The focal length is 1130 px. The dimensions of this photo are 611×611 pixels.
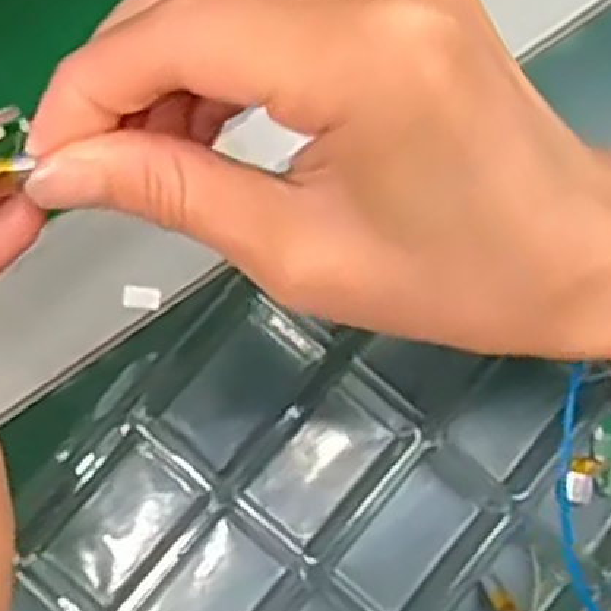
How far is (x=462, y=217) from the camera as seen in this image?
8.33 inches

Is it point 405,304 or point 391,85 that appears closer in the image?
point 391,85

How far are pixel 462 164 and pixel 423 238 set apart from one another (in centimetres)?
1.6

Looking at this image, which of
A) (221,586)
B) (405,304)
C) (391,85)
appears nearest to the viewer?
(391,85)

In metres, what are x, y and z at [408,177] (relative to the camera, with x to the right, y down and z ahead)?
(0.019, -0.023, 0.207)

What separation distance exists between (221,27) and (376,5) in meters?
0.028

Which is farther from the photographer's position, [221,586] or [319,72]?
[221,586]

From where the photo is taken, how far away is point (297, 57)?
199 mm

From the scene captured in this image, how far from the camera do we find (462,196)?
0.209 meters

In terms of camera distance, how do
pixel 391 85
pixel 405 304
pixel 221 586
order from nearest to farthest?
pixel 391 85 → pixel 405 304 → pixel 221 586

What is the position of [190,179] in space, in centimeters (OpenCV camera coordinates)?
(-2.3, -2.5, 22.5)

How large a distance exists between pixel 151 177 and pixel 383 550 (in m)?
0.207

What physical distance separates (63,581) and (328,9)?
23.1 centimetres

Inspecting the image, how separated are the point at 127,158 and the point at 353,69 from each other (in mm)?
53

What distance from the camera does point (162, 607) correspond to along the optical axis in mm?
368

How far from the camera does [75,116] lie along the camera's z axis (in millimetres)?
223

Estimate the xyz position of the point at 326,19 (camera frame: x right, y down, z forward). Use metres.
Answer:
(0.004, -0.050, 0.198)

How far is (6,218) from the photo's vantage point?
9.30 inches

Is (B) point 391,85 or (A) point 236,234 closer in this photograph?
(B) point 391,85

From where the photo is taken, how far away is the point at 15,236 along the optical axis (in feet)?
0.782

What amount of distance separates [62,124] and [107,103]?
0.038 ft

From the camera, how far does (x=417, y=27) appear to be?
198 mm

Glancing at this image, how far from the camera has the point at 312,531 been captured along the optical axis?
377 mm
